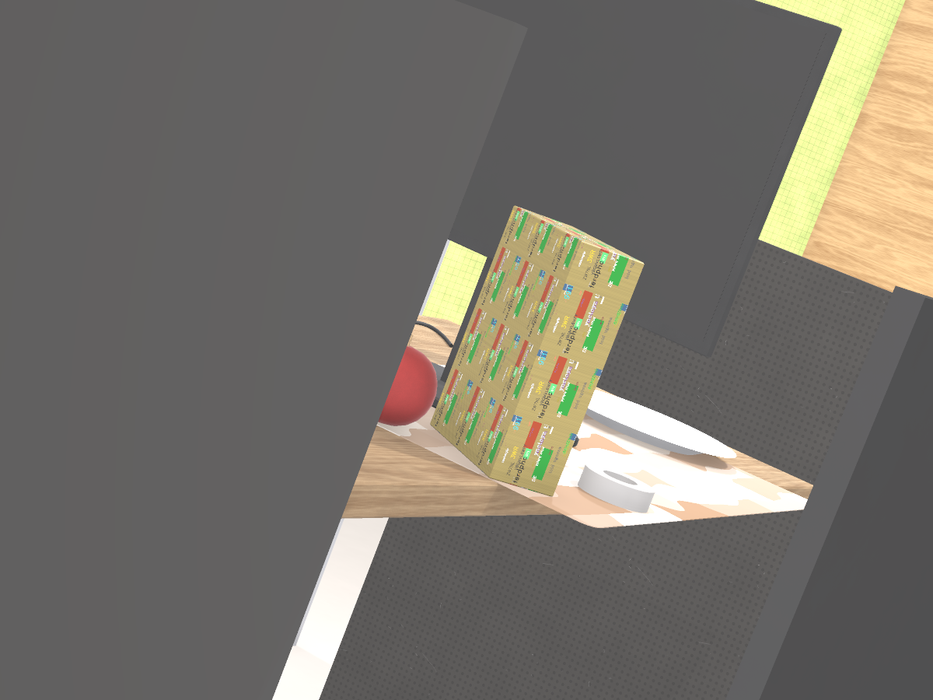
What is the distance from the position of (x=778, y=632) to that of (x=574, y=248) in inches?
18.54

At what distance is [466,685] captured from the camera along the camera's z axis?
2.68m

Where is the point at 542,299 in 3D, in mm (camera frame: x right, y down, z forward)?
(62, -42, 1691)

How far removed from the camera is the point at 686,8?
6.252 feet

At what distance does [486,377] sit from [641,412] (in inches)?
25.72

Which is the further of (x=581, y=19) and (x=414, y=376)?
(x=581, y=19)

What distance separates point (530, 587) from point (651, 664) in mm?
189

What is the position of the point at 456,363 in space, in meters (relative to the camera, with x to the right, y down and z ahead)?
(-0.009, 0.012, 1.812)

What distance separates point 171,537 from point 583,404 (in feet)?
1.23

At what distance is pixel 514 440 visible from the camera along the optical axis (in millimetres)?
1682

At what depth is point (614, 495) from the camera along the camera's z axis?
177.8 centimetres

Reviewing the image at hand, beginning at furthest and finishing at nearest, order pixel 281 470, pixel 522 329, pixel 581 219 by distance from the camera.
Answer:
pixel 581 219
pixel 522 329
pixel 281 470

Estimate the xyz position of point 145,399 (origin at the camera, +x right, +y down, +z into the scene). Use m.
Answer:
(-0.236, 0.036, 1.521)

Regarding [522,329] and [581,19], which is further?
[581,19]

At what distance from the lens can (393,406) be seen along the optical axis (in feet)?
5.61

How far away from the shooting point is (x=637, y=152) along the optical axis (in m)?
1.92

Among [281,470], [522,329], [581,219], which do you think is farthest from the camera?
[581,219]

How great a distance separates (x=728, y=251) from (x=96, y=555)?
64.2cm

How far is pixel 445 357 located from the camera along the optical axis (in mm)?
2294

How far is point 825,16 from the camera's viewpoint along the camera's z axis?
20.591 ft

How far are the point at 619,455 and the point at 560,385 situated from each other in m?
0.40

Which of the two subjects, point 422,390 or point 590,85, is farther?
point 590,85

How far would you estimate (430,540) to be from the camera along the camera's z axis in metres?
2.72
